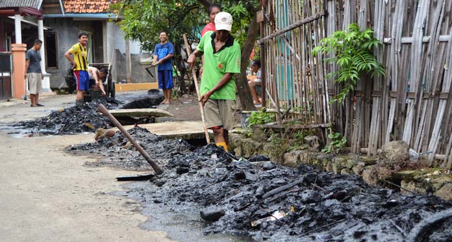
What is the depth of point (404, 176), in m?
5.570
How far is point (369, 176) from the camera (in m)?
5.980
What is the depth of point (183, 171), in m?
6.668
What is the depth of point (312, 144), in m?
7.320
